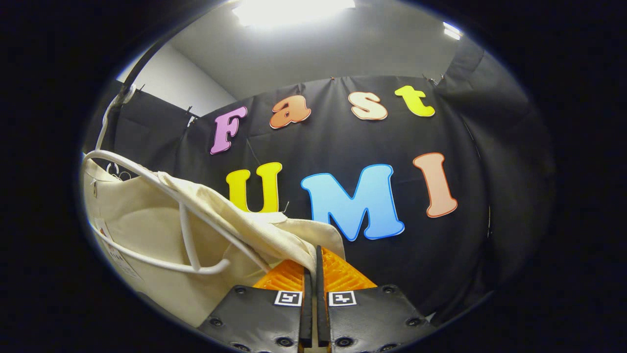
(1) Estimate depth: the surface at column 386, row 260. No need to be exact.
Solution: about 19 inches
(2) Depth-wise, which is further back, the surface at column 341, row 129 or the surface at column 192, row 117?
Solution: the surface at column 192, row 117
(3) What is the Euclidean distance between the surface at column 413, row 175 and the surface at column 225, row 166? No need to be exact.
Solution: about 37 inches
(4) Find the depth of the surface at column 225, row 166. No need to be exact.
Solution: about 30 inches
